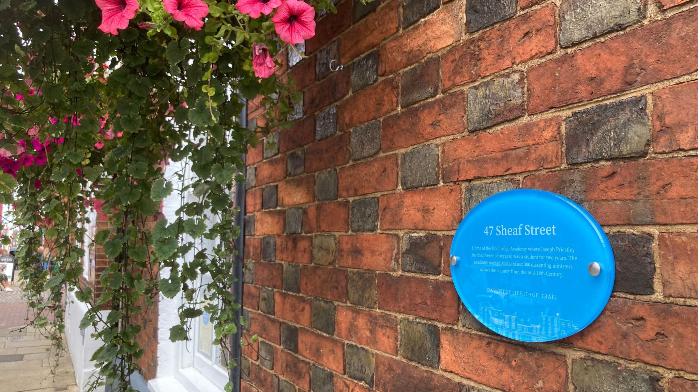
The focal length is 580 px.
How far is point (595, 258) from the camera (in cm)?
66.8
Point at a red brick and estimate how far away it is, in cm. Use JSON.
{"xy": [504, 150], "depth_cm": 79.8}
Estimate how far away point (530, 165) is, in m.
0.763
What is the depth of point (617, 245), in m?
0.663
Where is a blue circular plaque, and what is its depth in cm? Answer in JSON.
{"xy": [532, 266], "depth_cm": 73.6}
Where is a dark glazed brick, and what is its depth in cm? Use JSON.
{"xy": [608, 131], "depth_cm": 68.0}
